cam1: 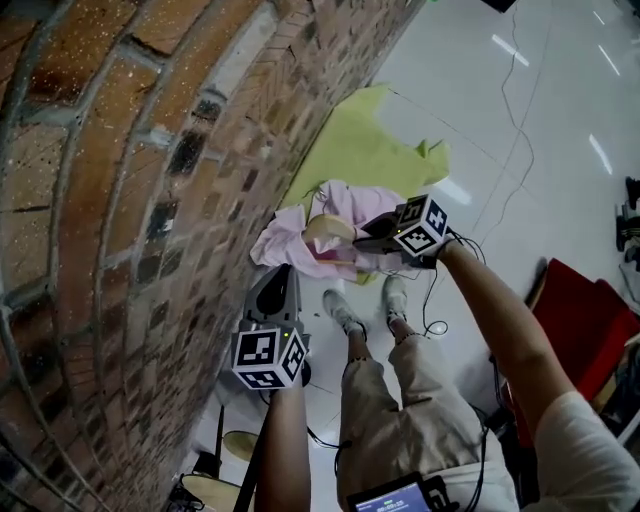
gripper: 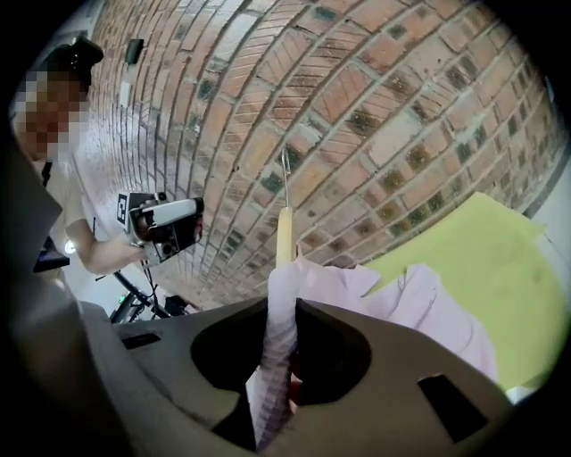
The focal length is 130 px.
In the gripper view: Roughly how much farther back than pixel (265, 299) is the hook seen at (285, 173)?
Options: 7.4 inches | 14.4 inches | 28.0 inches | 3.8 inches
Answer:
7.4 inches
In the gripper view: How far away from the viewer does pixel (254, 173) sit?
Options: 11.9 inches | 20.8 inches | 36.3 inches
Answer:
11.9 inches
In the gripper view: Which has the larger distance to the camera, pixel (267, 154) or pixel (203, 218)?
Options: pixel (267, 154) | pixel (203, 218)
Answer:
pixel (203, 218)
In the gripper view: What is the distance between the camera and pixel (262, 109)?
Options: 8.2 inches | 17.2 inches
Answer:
8.2 inches
